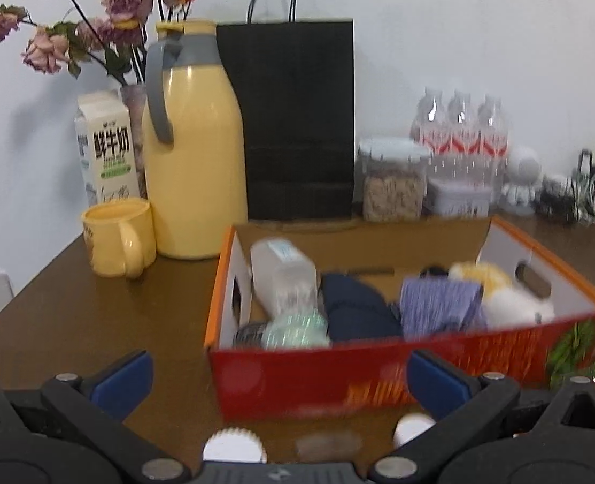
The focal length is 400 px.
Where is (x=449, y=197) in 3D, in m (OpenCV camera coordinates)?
(0.253, -0.075, 0.627)

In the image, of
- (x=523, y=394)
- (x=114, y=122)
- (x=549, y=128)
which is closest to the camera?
(x=523, y=394)

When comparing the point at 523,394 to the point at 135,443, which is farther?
the point at 523,394

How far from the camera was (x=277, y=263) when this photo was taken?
1.144ft

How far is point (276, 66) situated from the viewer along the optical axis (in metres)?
0.573

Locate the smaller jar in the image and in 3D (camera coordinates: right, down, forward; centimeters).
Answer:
(234,445), at (-3.9, 12.8, 22.5)

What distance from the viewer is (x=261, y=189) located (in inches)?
25.09

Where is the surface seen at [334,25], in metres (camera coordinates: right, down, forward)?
(0.059, -0.325, 0.537)

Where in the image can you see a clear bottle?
(284,277)

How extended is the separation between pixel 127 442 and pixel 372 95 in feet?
2.359

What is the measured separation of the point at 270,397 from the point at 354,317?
97mm

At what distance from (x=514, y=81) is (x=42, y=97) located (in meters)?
0.959

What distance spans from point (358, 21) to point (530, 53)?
0.365 m

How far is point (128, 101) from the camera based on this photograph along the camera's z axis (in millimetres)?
558

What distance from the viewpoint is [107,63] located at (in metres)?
0.535

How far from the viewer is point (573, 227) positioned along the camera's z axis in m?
0.645

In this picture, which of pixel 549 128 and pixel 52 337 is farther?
pixel 549 128

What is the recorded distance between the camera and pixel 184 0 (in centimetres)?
42.1

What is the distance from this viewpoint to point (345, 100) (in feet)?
1.921
